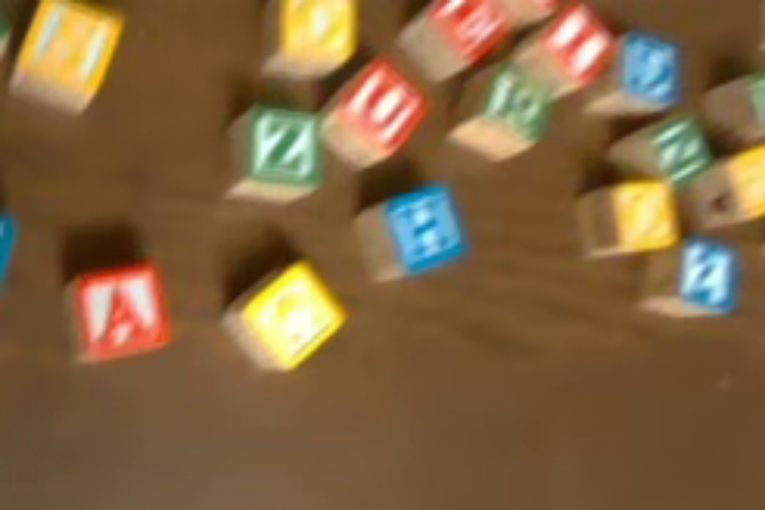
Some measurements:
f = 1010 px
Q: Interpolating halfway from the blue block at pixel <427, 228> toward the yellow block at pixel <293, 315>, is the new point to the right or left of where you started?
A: left
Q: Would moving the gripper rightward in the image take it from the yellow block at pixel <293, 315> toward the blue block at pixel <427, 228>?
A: yes
